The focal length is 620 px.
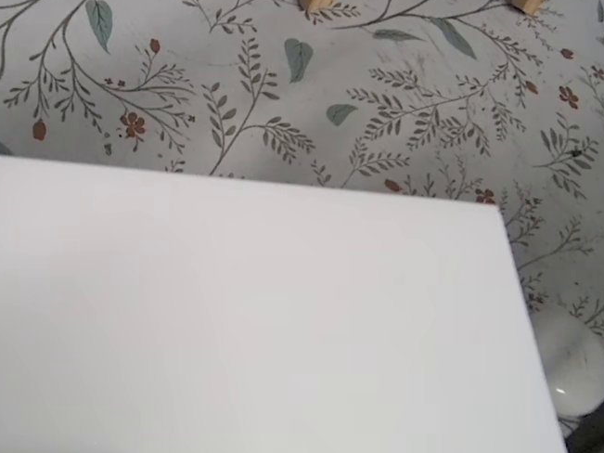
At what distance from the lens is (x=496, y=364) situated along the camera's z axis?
14.5cm

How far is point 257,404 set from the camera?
11.4 centimetres

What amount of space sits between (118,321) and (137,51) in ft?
0.783

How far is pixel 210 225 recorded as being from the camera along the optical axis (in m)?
0.123

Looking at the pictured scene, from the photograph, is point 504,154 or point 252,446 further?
point 504,154

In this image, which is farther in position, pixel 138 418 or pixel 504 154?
pixel 504 154

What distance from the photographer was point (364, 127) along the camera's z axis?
14.75 inches

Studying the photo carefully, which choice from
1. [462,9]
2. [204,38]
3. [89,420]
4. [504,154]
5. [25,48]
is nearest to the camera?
[89,420]

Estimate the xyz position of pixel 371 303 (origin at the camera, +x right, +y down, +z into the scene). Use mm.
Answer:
(12, 14, 135)

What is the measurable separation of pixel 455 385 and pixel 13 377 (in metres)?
0.087

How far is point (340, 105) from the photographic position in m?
0.373

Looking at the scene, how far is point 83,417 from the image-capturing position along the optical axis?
0.318ft

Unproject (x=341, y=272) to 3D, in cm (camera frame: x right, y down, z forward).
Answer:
(0.7, 0.9, 13.5)

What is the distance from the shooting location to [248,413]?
112mm

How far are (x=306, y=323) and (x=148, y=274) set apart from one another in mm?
32

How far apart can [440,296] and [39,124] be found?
203 mm

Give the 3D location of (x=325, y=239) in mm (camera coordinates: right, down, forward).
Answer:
(3, 2, 136)

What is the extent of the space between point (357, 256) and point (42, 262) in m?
0.066

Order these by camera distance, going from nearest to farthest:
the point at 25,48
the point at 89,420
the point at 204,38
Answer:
the point at 89,420
the point at 25,48
the point at 204,38

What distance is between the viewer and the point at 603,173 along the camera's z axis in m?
0.463

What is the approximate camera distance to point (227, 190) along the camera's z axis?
128 mm

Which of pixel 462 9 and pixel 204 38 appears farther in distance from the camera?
pixel 462 9
